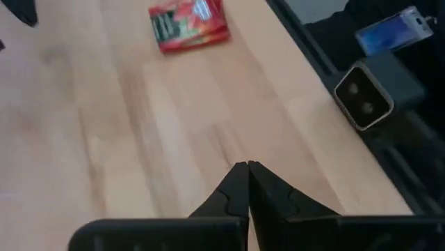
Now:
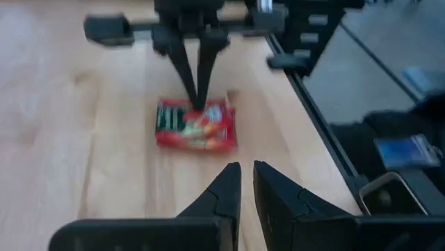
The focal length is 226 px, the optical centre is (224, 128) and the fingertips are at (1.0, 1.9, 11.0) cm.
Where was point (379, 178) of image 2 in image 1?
[349, 70]
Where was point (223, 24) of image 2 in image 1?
out of view
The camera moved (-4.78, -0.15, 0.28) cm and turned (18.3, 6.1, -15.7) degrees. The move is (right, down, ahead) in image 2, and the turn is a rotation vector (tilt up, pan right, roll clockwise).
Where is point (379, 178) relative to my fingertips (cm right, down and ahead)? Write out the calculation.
Same point in image 1: (349, 70)
Lens distortion: small
With the camera's turn undone = (349, 70) rotated by (-18.3, -6.1, 15.7) degrees = (319, 174)
Parallax in x = 319 - 379 = -60 px
Pixels from centre = 319 - 224 = 95 px
Depth = (focal length × move right - pixels from centre × move ahead) / parallax = (226 × (-4.78) - 95 × 0.28) / (-60) = (-1080.28 - 26.6) / (-60) = -1106.88 / (-60) = 18.4 cm
Right of the camera ≈ 12.8 cm
Down from the camera ≈ 4.2 cm
Offset = (right, down, depth) - fingertips = (12.8, 4.2, 18.4) - (1.0, 1.9, 11.0) = (11.8, 2.3, 7.4) cm
Is that point where the fingertips would close? no
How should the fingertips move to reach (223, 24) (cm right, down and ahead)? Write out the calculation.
Same point in image 1: out of view, so can't triangulate
Depth by eye ≈ 22.4 cm
Right of the camera = (x - centre x) × depth / focal length = (223 - 224) × 22.4 / 226 = -0.1 cm
Down from the camera = (y - centre y) × depth / focal length = (24 - 128) × 22.4 / 226 = -10.3 cm
Offset = (right, down, depth) - fingertips = (-0.1, -10.3, 22.4) - (1.0, 1.9, 11.0) = (-1.1, -12.2, 11.4) cm
Is that point where the fingertips would close? no
